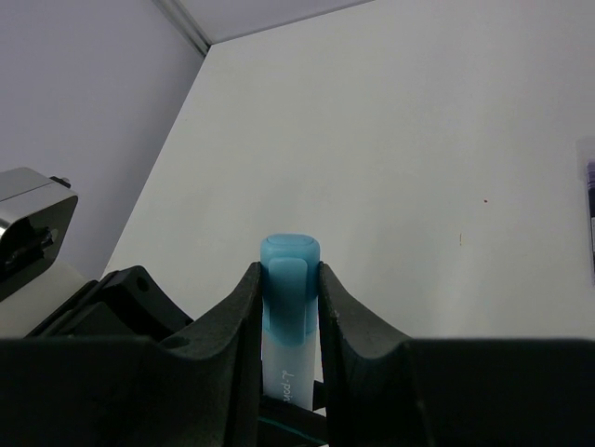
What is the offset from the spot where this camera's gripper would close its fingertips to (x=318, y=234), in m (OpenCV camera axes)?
(0.028, -0.009, 0.274)

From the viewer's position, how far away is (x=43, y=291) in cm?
15.3

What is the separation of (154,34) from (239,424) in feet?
2.597

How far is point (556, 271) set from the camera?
297 millimetres

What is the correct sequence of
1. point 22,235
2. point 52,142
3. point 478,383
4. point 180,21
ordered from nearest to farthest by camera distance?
point 478,383, point 22,235, point 52,142, point 180,21

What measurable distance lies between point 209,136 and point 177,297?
10.88 inches

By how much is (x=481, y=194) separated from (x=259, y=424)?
30.2 centimetres

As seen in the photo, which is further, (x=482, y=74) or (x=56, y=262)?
(x=482, y=74)

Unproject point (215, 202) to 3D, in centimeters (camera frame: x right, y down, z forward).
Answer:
(-11.8, -3.2, 53.1)

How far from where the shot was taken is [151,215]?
59.0cm

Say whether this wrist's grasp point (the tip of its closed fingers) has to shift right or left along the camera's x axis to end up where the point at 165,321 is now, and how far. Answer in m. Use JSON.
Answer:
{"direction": "left", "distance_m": 0.060}

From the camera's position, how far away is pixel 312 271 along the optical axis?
139 mm

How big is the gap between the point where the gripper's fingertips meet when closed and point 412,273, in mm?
234

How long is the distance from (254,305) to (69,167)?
61.1 cm

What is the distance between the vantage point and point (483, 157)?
1.213 feet

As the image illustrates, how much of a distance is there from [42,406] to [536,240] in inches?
14.38

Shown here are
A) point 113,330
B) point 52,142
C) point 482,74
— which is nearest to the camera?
point 113,330

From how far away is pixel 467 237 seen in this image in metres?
0.342

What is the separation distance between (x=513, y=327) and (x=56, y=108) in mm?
670

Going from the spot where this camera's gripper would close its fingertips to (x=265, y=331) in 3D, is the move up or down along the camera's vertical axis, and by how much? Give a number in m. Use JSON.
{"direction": "down", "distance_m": 0.023}

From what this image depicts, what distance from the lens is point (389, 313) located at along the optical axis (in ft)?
1.134

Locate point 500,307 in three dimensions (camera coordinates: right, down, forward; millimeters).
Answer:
(173, 70, 304)

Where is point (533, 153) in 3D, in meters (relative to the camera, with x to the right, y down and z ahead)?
(0.230, -0.069, 0.348)

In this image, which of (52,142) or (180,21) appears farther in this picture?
(180,21)

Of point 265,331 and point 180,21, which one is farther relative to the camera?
point 180,21

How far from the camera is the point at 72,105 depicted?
0.583m

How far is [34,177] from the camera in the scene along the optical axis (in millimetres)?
140
